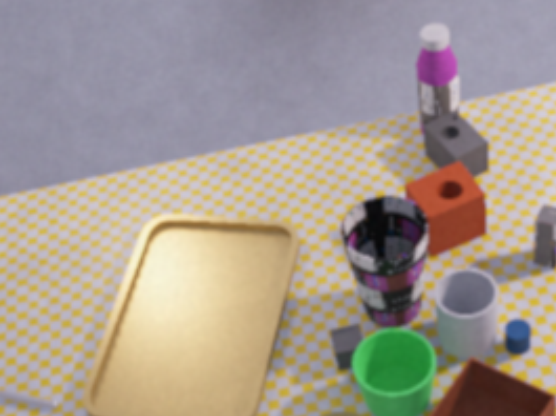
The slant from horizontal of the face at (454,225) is 90°.
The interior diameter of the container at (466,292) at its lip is 2in.
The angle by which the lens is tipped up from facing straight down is 44°.
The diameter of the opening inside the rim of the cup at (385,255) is 3in.
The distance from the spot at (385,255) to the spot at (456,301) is 3in.
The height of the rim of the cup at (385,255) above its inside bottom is 5in.
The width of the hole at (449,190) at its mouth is 1in.
